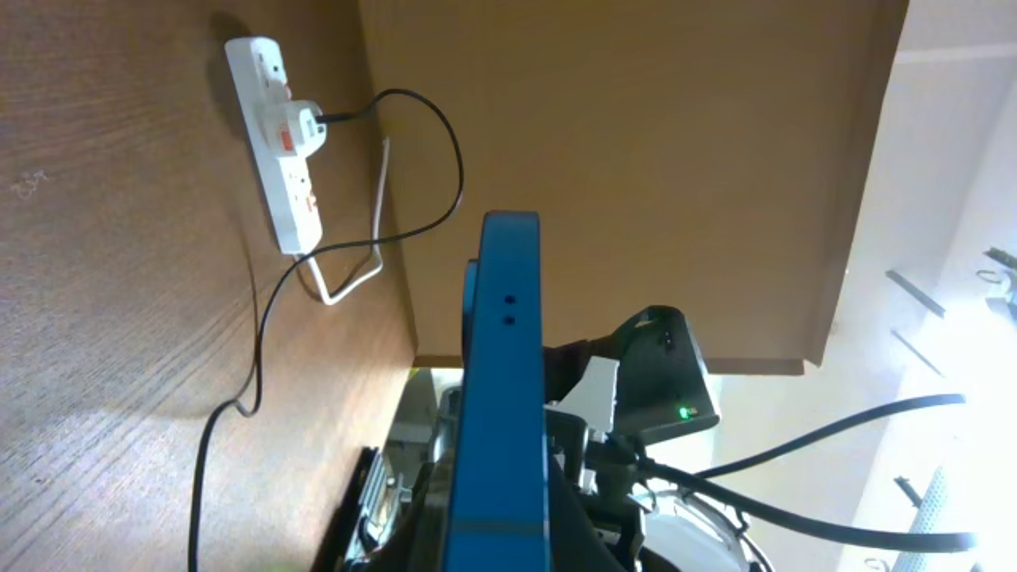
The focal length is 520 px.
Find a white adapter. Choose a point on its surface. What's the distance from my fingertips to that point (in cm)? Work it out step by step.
Where the fingertips would meet: at (504, 470), depth ≈ 9.5 cm
White adapter: at (288, 134), depth ≈ 46.7 cm
Forward = object depth - fingertip depth = 46.7 - 9.5 = 37.2 cm
Right of the fingertips ≈ -20.0 cm
Down from the fingertips ≈ -17.3 cm
Distance = sqrt(forward^2 + right^2 + down^2) = sqrt(37.2^2 + (-20.0)^2 + (-17.3)^2) = 45.6 cm
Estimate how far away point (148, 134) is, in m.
0.361
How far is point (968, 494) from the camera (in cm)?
228.4
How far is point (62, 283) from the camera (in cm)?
29.3
